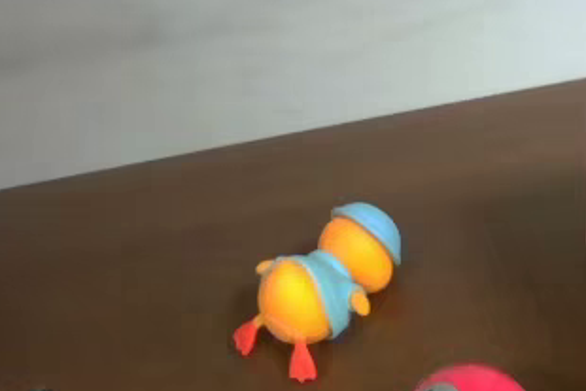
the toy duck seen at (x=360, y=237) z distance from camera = 37.3 centimetres
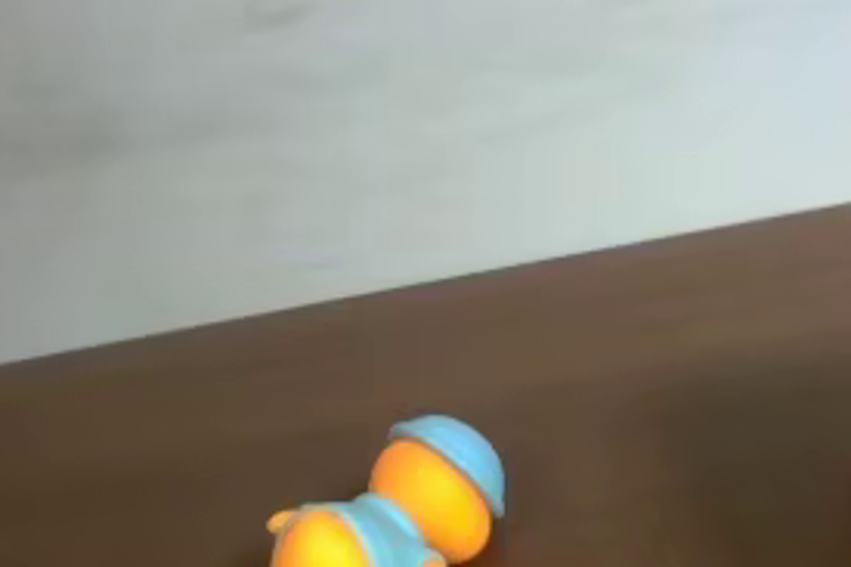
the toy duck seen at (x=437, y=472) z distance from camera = 37.2 centimetres
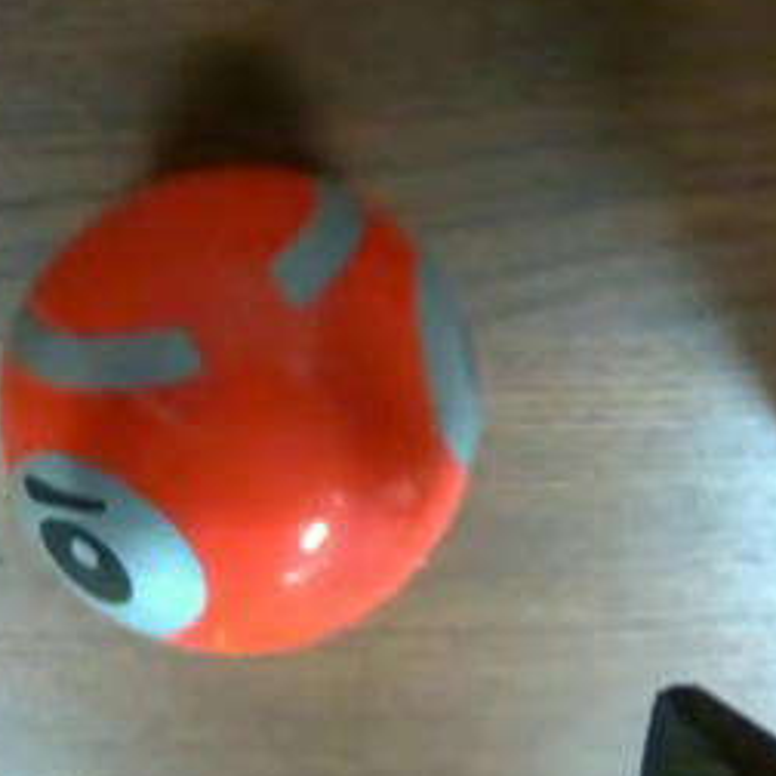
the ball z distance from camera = 10.3 centimetres
